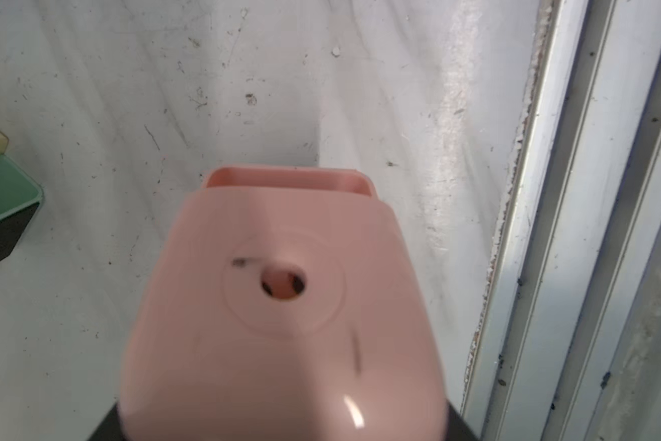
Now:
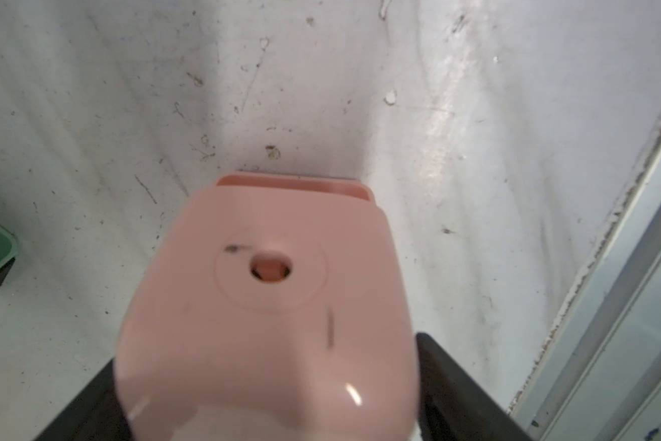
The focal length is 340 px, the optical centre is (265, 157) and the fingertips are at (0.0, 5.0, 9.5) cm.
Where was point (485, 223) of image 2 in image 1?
[419, 154]
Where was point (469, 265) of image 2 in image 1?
[413, 196]
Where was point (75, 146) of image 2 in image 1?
[100, 101]
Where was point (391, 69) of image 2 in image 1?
[334, 29]
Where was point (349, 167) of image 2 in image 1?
[310, 110]
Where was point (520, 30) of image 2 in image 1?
out of view
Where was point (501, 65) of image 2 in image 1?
[411, 22]
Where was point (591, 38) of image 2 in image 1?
[470, 0]
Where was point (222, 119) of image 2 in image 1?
[213, 73]
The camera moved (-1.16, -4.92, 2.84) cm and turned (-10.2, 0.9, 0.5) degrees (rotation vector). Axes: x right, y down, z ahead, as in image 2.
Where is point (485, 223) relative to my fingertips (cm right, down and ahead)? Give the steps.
Same point in image 1: (419, 154)
Lens distortion: small
Corrected for the turn = (419, 154) rotated by (10.2, -0.9, -0.5) degrees = (415, 92)
Disparity in y = 92 − 223 = -131 px
Pixels from centre = 92 − 157 = -65 px
Depth = (focal length × move down − pixels from centre × move ahead) / disparity = (340 × (-4.92) − (-65) × 2.84) / (-131) = (-1672.8 − (-184.6)) / (-131) = -1488.2 / (-131) = 11.4 cm
Right of the camera ≈ 7.4 cm
Down from the camera ≈ 2.0 cm
From the fingertips = (right, down, depth) − fingertips = (7.4, 2.0, 11.4) − (0.0, 5.0, 9.5) = (7.4, -3.0, 1.9) cm
Between the fingers? no
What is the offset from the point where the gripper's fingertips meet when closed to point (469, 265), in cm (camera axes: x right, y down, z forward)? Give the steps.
Same point in image 1: (413, 196)
Lens distortion: small
Corrected for the turn = (413, 196) rotated by (10.2, -0.9, -0.5) degrees = (406, 134)
Disparity in y = 134 − 265 = -131 px
Pixels from centre = 134 − 157 = -23 px
Depth = (focal length × move down − pixels from centre × move ahead) / disparity = (340 × (-4.92) − (-23) × 2.84) / (-131) = (-1672.8 − (-65.32)) / (-131) = -1607.48 / (-131) = 12.3 cm
Right of the camera ≈ 7.4 cm
Down from the camera ≈ 3.6 cm
From the fingertips = (right, down, depth) − fingertips = (7.4, 3.6, 12.3) − (0.0, 5.0, 9.5) = (7.4, -1.4, 2.8) cm
Between the fingers? no
